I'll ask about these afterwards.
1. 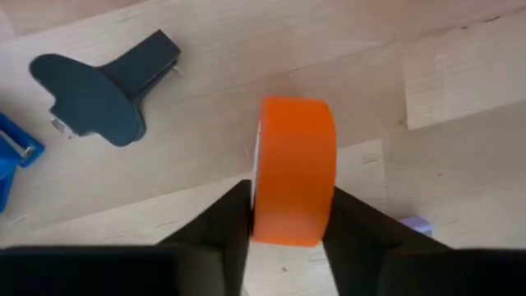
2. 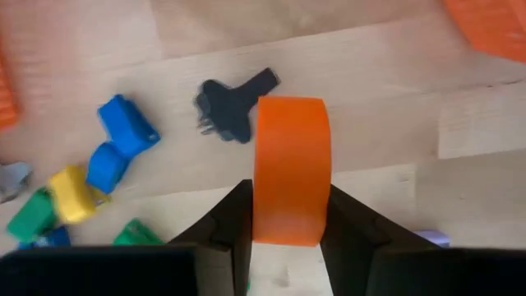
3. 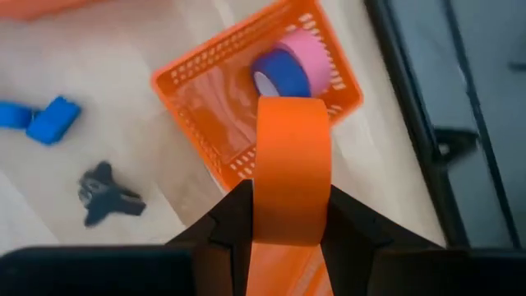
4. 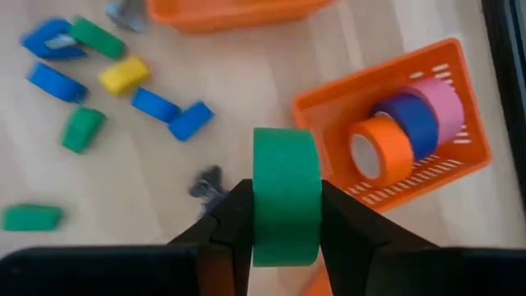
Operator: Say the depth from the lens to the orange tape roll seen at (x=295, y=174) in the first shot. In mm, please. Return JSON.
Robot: {"result_mm": 80}
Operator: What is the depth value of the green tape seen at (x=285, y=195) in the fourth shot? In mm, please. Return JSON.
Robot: {"result_mm": 92}
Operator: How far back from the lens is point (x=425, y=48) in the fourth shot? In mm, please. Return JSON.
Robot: {"result_mm": 216}
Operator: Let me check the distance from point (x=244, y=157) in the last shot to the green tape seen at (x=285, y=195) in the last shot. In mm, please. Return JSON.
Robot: {"result_mm": 164}
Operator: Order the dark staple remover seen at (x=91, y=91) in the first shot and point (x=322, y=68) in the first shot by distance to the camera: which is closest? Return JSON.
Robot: {"result": "dark staple remover seen at (x=91, y=91) in the first shot"}
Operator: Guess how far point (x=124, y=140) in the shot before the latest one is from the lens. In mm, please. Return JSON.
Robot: {"result_mm": 237}
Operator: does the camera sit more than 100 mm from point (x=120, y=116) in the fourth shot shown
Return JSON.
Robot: {"result": true}
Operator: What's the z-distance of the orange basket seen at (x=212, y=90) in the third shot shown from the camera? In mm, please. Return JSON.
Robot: {"result_mm": 254}
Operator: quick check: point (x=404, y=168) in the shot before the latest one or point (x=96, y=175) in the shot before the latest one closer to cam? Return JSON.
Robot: {"result": "point (x=96, y=175) in the shot before the latest one"}
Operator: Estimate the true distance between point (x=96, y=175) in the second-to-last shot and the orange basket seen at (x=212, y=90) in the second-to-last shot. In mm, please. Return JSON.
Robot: {"result_mm": 126}
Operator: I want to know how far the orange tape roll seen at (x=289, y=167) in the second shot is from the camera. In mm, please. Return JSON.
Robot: {"result_mm": 81}
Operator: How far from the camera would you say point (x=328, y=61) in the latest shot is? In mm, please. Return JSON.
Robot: {"result_mm": 261}
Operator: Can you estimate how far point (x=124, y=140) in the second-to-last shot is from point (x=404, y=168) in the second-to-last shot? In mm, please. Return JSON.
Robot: {"result_mm": 328}
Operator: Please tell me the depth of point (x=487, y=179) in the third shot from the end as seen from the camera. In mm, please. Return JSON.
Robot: {"result_mm": 183}
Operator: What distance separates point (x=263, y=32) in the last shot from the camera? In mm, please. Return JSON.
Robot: {"result_mm": 250}
